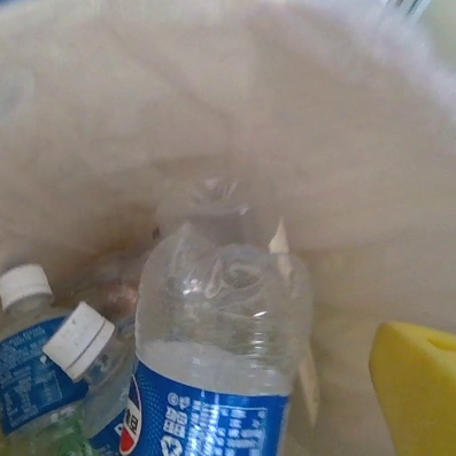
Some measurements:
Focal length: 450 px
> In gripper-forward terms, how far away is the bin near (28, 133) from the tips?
The approach depth from the fingertips to the bin near (28, 133) is about 14.4 centimeters.
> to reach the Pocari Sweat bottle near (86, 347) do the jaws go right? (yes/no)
no
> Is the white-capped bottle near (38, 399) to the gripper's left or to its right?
Relative to the gripper, the white-capped bottle near (38, 399) is on the left.
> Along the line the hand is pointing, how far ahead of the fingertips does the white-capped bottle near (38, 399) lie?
The along-axis distance from the fingertips to the white-capped bottle near (38, 399) works out to 9.1 centimeters.
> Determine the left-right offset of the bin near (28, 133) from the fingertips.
The lateral shift required before the jaws line up with the bin near (28, 133) is 7.1 centimeters to the left.
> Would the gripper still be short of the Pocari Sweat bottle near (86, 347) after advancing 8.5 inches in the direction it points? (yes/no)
no
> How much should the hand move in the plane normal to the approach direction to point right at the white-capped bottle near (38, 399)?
To line the gripper up with the white-capped bottle near (38, 399) in its own frame, it should move 6.8 centimeters to the left and 13.1 centimeters down.
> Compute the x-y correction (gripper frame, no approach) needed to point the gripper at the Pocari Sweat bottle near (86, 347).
The sideways and vertical offset from the gripper's axis to the Pocari Sweat bottle near (86, 347) is 4.1 centimeters to the left and 9.9 centimeters down.
